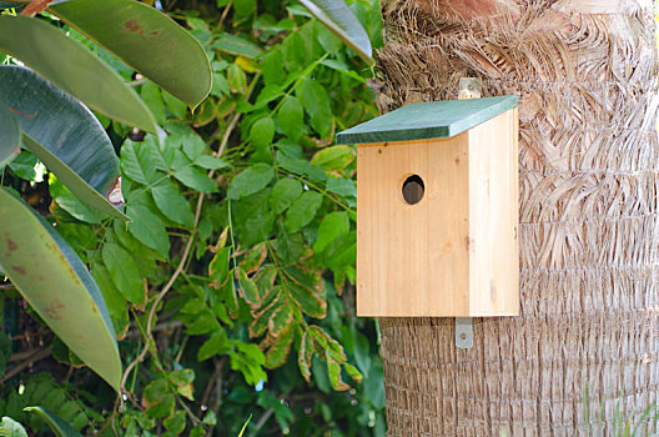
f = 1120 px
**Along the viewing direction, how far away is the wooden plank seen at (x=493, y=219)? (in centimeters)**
123 centimeters.

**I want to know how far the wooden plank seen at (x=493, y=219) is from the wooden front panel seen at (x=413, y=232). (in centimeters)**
9 centimeters.

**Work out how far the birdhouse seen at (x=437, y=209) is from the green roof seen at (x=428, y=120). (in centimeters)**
10 centimeters.

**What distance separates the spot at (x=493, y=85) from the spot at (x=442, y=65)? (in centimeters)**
7 centimeters.

